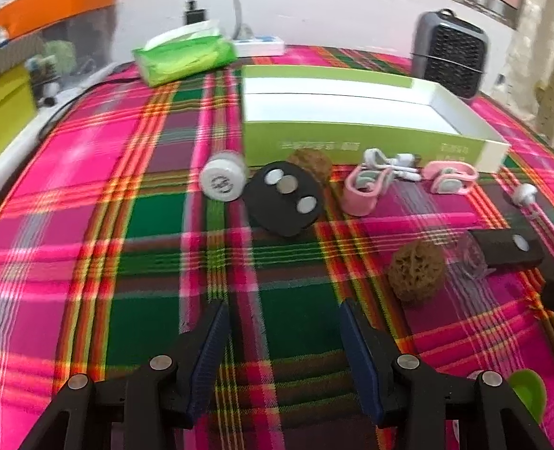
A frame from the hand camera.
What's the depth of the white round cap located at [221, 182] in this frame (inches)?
6.6 inches

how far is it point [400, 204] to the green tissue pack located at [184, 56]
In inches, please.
13.4 inches

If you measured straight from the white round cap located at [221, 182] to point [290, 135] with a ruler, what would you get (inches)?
2.2 inches

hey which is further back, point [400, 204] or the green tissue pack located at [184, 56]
The green tissue pack located at [184, 56]

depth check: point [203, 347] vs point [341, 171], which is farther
Point [341, 171]

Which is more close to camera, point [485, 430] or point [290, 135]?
Point [485, 430]

